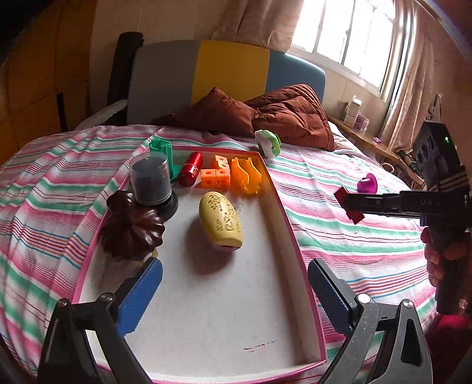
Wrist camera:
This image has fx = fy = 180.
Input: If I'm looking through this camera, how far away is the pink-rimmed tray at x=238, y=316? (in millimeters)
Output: 132 mm.
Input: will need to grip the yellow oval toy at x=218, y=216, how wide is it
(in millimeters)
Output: 37 mm.
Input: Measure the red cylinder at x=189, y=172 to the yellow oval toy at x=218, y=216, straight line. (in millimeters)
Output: 90 mm.
